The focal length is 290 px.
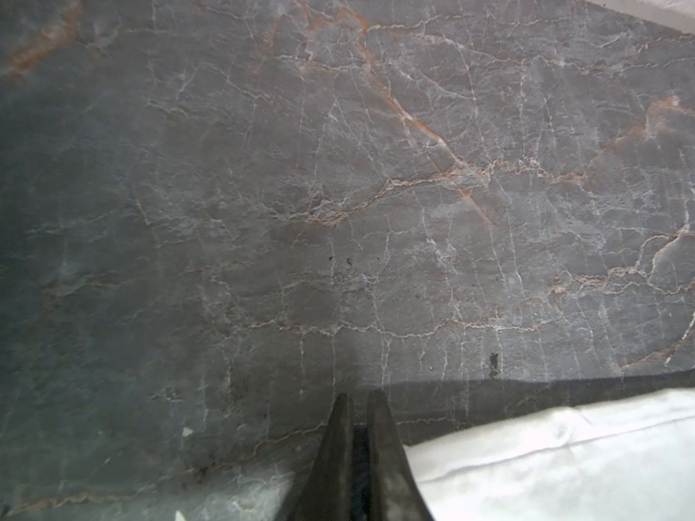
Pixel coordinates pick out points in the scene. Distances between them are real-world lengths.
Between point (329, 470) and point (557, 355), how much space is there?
0.112 m

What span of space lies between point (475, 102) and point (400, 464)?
0.452ft

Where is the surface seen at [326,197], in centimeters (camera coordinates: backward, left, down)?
(-11.6, 0.8, -2.3)

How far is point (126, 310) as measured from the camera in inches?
4.01

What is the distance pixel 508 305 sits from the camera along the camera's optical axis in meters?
0.122

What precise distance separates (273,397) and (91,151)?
4.05 inches

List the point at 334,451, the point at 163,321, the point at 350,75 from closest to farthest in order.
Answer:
1. the point at 334,451
2. the point at 163,321
3. the point at 350,75

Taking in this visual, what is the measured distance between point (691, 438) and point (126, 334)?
23.2 centimetres

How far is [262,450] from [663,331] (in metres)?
0.184

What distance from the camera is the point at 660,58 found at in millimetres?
152

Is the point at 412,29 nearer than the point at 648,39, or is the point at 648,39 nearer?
the point at 412,29

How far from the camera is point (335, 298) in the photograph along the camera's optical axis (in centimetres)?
11.2

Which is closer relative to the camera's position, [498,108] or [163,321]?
[163,321]

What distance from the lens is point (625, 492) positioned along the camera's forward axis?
4.57 inches

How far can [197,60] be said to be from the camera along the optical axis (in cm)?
11.5

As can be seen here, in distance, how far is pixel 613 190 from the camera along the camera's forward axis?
0.137 metres

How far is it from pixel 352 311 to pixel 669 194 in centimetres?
17.5

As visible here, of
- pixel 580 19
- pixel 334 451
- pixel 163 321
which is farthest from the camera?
pixel 580 19

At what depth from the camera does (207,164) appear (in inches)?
4.36

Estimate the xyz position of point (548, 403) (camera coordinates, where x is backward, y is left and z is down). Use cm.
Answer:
(-11.9, -8.4, 5.6)

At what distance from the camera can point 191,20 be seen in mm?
116

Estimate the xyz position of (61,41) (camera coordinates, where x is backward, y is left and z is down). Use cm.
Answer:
(-10.8, 10.3, -7.4)

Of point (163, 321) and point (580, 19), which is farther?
point (580, 19)
